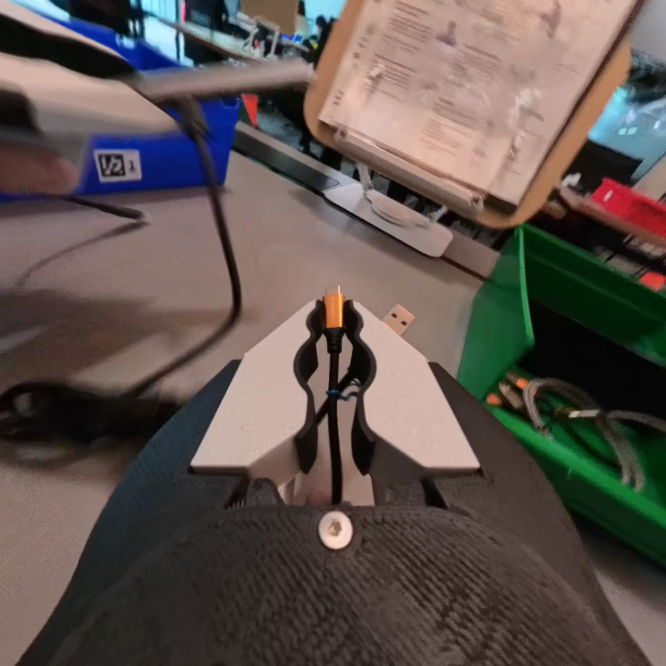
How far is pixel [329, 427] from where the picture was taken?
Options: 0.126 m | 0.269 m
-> 0.126 m
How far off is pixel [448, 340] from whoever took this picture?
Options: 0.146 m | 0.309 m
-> 0.309 m
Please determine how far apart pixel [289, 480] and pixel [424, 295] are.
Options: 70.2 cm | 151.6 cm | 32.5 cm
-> 32.5 cm
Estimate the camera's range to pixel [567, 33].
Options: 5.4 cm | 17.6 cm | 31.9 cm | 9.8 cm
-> 31.9 cm
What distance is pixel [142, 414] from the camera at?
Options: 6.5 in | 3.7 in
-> 6.5 in
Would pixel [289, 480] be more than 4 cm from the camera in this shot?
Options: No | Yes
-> Yes
